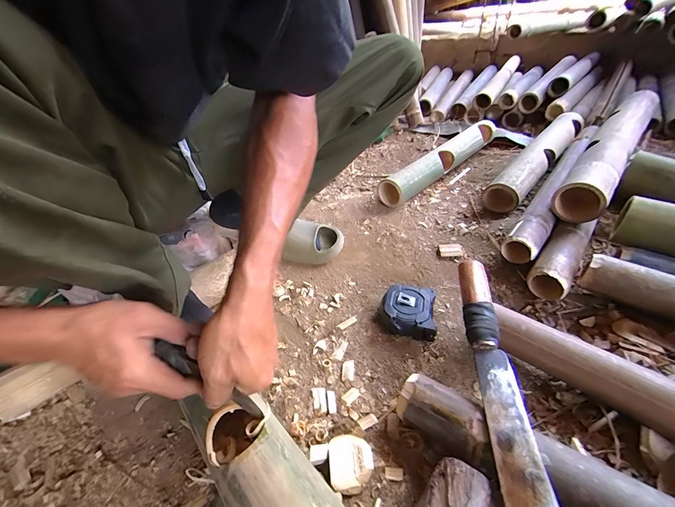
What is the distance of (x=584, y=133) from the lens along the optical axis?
84.7 centimetres

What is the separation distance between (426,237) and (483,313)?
286 mm

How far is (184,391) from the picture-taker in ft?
0.862

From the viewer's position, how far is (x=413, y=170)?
70.8cm

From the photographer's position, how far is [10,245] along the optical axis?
15.9 cm

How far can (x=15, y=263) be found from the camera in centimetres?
17.2

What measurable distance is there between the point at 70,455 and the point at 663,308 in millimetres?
781

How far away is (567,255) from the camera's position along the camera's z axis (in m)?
0.469

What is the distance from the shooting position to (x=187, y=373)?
273 mm

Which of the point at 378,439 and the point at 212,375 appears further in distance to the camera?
the point at 378,439

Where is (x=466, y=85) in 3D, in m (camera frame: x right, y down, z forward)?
(0.568, -0.743, 1.304)

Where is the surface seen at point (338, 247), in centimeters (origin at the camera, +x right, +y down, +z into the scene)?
(0.2, -1.1, 58.7)

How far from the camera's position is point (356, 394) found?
388mm

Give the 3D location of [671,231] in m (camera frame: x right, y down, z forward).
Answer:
(0.487, -0.032, 0.431)

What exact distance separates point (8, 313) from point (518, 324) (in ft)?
1.656

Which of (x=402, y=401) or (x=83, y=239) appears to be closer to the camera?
(x=83, y=239)

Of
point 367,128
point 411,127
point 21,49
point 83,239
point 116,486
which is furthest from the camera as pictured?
point 411,127

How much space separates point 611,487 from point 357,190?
2.326 feet

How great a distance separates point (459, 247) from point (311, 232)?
0.297m

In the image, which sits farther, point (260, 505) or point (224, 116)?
point (224, 116)

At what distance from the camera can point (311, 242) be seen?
0.593m

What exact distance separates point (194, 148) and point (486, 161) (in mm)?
814

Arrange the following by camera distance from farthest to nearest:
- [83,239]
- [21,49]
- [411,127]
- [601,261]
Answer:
[411,127] → [601,261] → [83,239] → [21,49]
